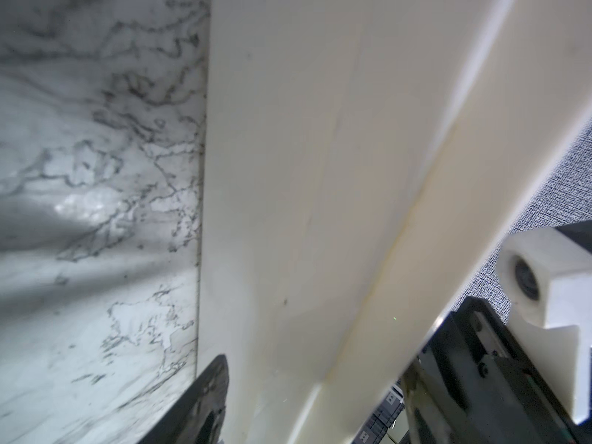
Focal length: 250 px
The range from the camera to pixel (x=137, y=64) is 0.065 m.
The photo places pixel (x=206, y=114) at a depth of 0.084 m.
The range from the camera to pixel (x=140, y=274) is 0.095 m.
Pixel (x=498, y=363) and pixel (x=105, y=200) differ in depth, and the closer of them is pixel (x=105, y=200).
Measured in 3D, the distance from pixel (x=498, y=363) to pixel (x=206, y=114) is 0.179 m.
